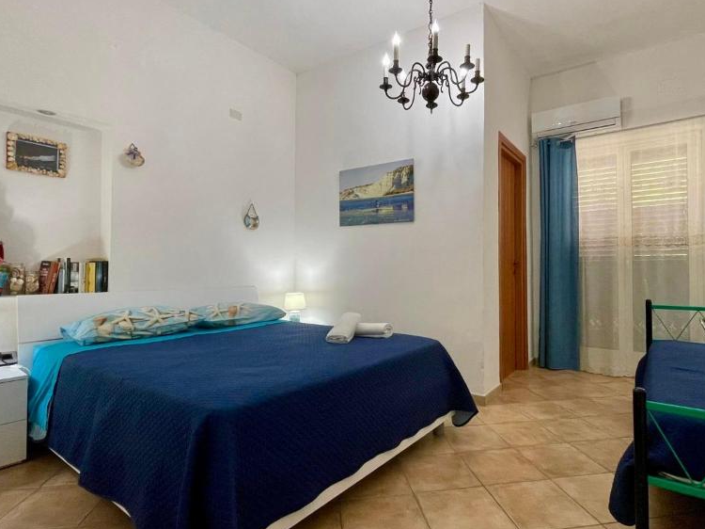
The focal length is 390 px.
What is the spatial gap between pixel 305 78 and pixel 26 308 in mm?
3231

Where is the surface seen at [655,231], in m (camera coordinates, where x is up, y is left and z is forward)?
(0.31, -2.83, 3.45)

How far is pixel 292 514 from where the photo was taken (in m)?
1.47

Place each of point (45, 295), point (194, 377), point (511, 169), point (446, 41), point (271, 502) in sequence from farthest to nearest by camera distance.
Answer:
1. point (511, 169)
2. point (446, 41)
3. point (45, 295)
4. point (194, 377)
5. point (271, 502)

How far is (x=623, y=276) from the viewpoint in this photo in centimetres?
364

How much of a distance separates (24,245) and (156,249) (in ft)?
2.57

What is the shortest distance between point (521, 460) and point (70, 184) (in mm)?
3504

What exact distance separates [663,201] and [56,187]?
4966 millimetres

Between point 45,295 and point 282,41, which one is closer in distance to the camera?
point 45,295

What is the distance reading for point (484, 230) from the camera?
9.90 ft

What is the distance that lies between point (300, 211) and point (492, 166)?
2077mm

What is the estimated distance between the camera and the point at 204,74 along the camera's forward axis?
11.7ft

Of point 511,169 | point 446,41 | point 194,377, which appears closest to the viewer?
point 194,377

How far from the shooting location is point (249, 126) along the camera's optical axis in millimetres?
3938

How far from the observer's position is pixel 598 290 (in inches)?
148

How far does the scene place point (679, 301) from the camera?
3346 millimetres

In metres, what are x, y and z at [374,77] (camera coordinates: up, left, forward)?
(1.77, -0.23, 3.69)

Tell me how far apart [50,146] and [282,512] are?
2896 millimetres

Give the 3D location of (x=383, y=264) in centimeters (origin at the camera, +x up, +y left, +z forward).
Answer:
(1, -31, 361)

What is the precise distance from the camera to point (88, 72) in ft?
9.55

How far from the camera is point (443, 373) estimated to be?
7.69ft

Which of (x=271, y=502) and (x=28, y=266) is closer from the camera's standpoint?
(x=271, y=502)

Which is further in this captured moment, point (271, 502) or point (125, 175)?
point (125, 175)
